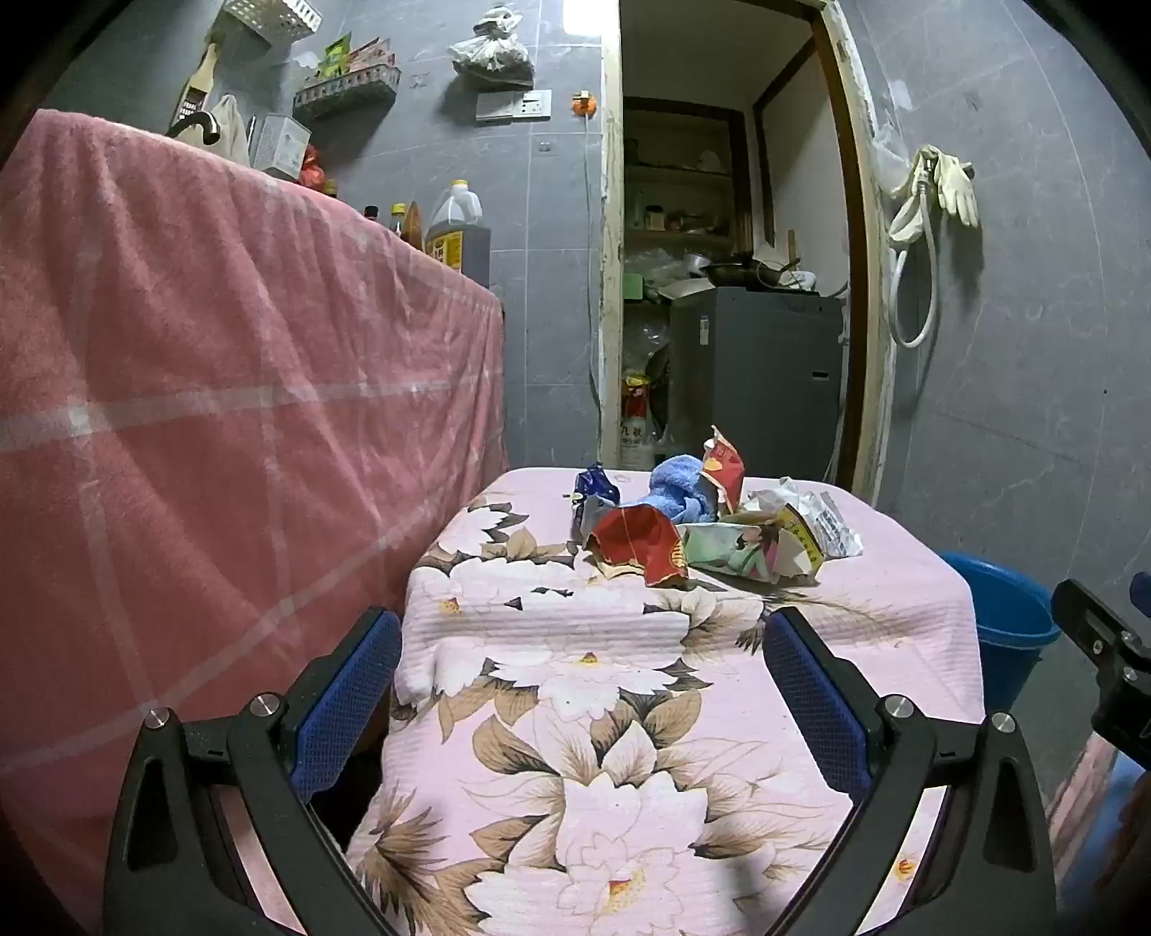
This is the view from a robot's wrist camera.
Suppose the lens faces north horizontally: is the green-pink carton near (x=749, y=551) more to the east or west of the image centre? Answer in JSON. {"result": "east"}
Which side edge, left or right, would the white printed bag near (x=828, y=523) leave the frame through if it took the longest horizontal path out? Answer in JSON. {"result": "left"}
If the camera pans left, will the white printed bag near (x=828, y=523) drift toward the middle of the frame? Answer in JSON. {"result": "no"}
